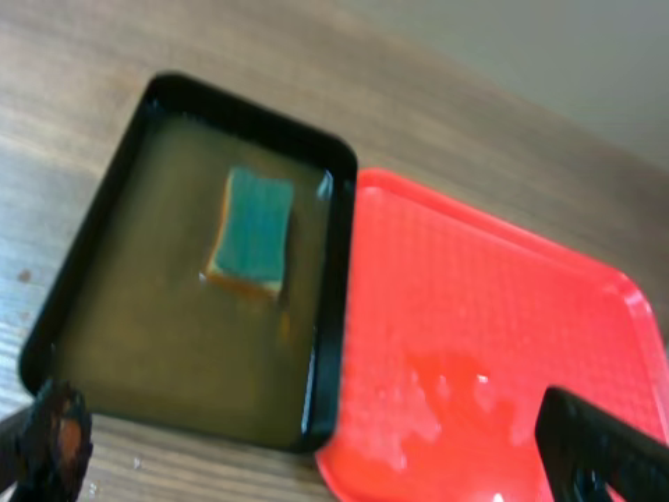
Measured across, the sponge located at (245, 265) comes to 5.0 centimeters.
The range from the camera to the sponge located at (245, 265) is 32.5 centimeters.
